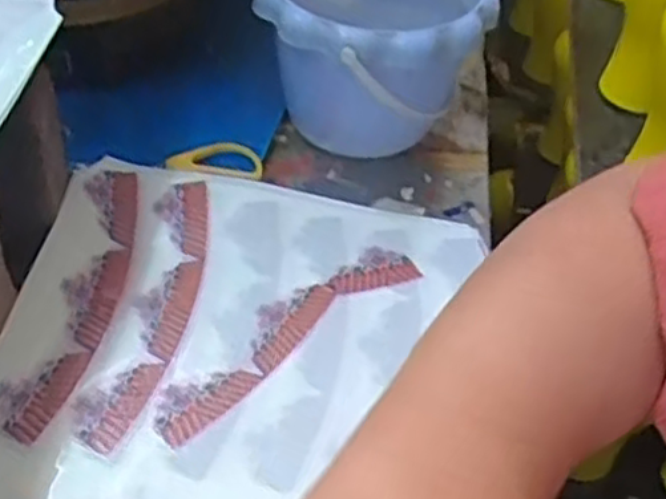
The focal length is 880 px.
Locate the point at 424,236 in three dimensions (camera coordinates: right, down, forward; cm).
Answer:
(6.0, -0.8, 57.6)

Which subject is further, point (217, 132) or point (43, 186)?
point (217, 132)

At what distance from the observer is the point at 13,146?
1.505 feet

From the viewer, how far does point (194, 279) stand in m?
0.54

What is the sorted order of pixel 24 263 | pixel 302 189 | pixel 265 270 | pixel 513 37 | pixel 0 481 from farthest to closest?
1. pixel 513 37
2. pixel 302 189
3. pixel 265 270
4. pixel 24 263
5. pixel 0 481

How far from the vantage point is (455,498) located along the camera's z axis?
233mm

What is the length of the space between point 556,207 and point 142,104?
0.41 m

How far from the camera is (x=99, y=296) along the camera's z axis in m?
0.52

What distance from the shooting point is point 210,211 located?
571 mm

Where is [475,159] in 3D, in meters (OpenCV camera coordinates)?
(0.104, -0.065, 0.652)

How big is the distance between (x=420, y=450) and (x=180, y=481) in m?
0.22

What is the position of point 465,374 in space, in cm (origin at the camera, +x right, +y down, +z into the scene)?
(4.1, 3.9, 26.8)

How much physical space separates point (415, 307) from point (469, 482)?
293 millimetres

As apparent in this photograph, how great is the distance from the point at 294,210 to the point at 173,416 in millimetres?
177

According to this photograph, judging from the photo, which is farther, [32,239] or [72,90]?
[72,90]

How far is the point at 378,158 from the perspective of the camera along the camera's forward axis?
24.78 inches

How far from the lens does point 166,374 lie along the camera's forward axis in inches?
18.72

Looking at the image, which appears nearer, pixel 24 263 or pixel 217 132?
pixel 24 263

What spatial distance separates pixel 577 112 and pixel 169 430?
0.56m

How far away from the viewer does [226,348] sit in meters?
0.49

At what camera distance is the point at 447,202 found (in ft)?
2.00

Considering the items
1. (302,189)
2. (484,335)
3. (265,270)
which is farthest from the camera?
(302,189)

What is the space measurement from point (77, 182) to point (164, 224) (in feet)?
0.21
